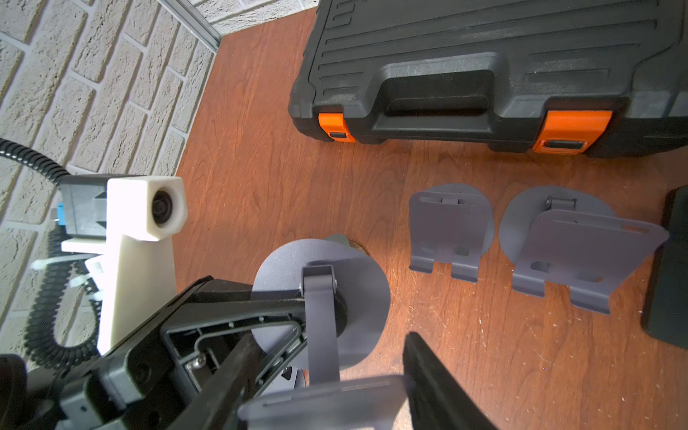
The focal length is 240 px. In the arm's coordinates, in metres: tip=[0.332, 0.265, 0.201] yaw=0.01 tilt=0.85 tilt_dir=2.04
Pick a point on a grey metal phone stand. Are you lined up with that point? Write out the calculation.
Grey metal phone stand: pixel (567, 242)
Going straight down, the gripper lands at: (376, 327)
Error right in the image ≈ 0.118 m
Error up in the image ≈ 0.050 m
Image right, in the arm's axes = (cos(yaw), sin(yaw)) = (cos(0.01), sin(0.01)) = (1.000, 0.010)
Image up, in the arm's axes = (-sin(yaw), cos(yaw)) = (-0.010, 1.000)
Move = error right × image right + error up × image up = 0.118 × (1.000, 0.010) + 0.050 × (-0.010, 1.000) = (0.117, 0.051) m
Target = tip + move = (0.332, 0.265) + (0.117, 0.051) = (0.449, 0.316) m
Length of the move = √(0.117² + 0.051²) = 0.128 m
Lined up (within 0.02 m)? 0.128 ≥ 0.02, so no
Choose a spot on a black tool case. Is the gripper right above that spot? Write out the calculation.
Black tool case: pixel (464, 70)
Going straight down, the gripper lands at: (376, 327)
Error right in the image ≈ 0.073 m
Error up in the image ≈ 0.196 m
Image right, in the arm's axes = (cos(yaw), sin(yaw)) = (cos(0.01), sin(0.01)) = (1.000, 0.010)
Image up, in the arm's axes = (-sin(yaw), cos(yaw)) = (-0.010, 1.000)
Move = error right × image right + error up × image up = 0.073 × (1.000, 0.010) + 0.196 × (-0.010, 1.000) = (0.071, 0.197) m
Target = tip + move = (0.332, 0.265) + (0.071, 0.197) = (0.403, 0.462) m
Length of the move = √(0.071² + 0.197²) = 0.209 m
Lined up (within 0.02 m)? 0.209 ≥ 0.02, so no
